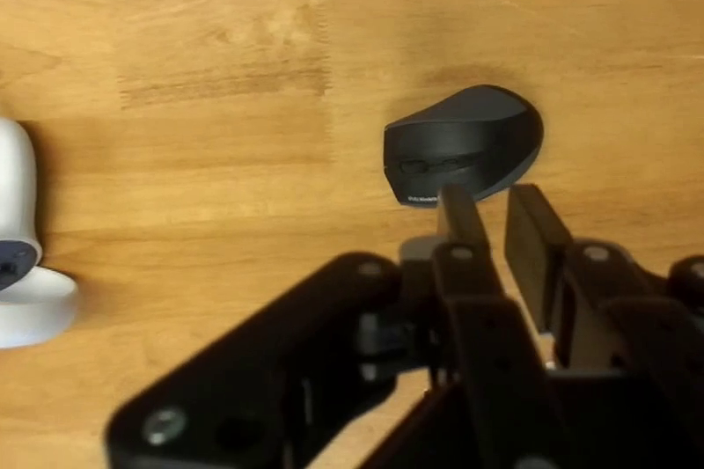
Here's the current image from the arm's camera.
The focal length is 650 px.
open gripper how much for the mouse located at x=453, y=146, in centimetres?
6.7 centimetres
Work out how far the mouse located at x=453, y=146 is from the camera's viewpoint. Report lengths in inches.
15.4 inches
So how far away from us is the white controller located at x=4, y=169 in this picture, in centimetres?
40.2 centimetres
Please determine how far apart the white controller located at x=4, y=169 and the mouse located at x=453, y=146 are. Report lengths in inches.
11.0 inches
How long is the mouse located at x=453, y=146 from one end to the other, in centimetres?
10.3 centimetres
